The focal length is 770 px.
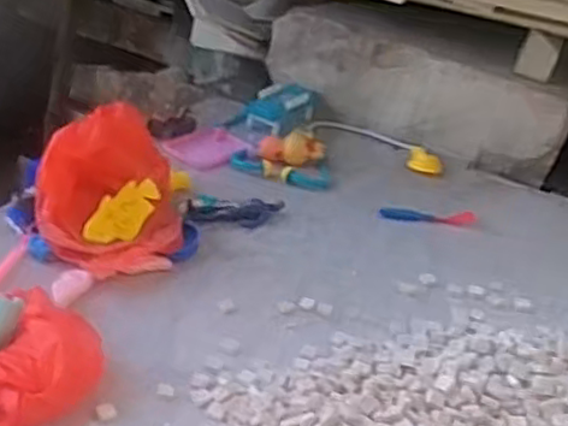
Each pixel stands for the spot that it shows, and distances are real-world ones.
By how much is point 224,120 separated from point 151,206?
1.142 feet

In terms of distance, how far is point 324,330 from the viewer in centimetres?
79.0

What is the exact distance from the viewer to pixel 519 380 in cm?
70.4

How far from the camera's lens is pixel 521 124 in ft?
3.794

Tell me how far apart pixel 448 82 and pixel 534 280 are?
38.4 cm

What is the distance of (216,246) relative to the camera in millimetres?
903

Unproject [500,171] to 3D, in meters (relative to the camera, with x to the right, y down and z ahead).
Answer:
(0.315, -0.058, 1.193)

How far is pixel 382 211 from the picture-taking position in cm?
103.5

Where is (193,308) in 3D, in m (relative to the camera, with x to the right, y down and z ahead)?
(-0.096, 0.101, 0.800)

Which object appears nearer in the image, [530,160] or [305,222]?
[305,222]

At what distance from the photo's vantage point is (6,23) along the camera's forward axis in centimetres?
166.0

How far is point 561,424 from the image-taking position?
0.663 m

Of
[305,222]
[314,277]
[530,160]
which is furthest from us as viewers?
[530,160]

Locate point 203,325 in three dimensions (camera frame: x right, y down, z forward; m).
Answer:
(-0.082, 0.116, 0.779)

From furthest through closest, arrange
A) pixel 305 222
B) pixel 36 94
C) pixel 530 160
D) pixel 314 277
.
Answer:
1. pixel 36 94
2. pixel 530 160
3. pixel 305 222
4. pixel 314 277

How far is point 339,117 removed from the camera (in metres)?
1.275

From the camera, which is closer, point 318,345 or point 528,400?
point 528,400

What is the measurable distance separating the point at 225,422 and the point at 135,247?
0.266 m

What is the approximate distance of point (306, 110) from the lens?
4.033 ft

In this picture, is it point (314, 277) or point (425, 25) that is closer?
point (314, 277)

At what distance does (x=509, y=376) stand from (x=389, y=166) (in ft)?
1.619

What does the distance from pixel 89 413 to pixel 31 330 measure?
0.298 ft

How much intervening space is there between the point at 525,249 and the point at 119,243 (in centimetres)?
49.1
